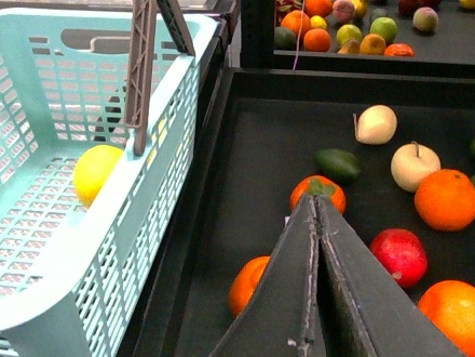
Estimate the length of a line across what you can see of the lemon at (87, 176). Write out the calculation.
True span ≈ 6.4 cm
Edges: (77, 194), (107, 145)
Span in the image = sqrt((107 - 77)^2 + (194 - 145)^2) = 57 px
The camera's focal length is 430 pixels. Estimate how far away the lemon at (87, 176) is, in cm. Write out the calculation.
Depth = focal length * true span / span in the image = 430 * 6.4 / 57 = 48.3 cm
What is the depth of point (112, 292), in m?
0.316
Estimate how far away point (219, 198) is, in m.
0.733
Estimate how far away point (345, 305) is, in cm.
7.0
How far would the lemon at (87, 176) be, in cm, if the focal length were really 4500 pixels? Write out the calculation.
Depth = focal length * true span / span in the image = 4500 * 6.4 / 57 = 505.3 cm
